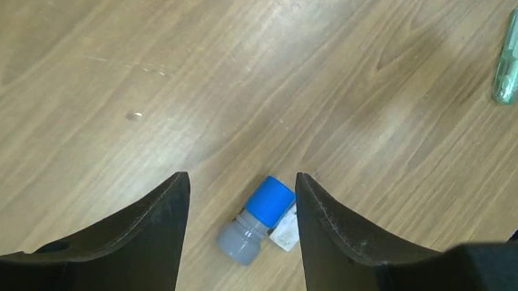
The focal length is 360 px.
The real-world width of the blue cap is close to 0.03m.
The distance from the camera to the small white block comes out to 0.27m.
